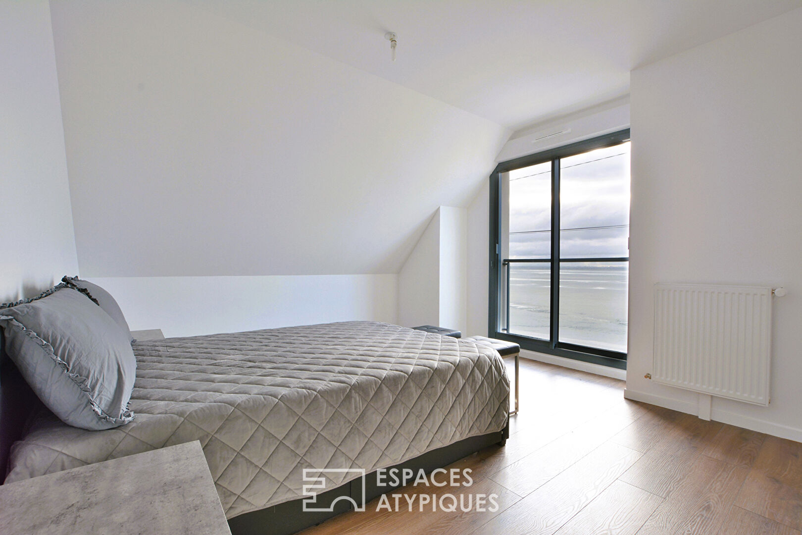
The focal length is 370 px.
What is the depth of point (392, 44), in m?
2.467
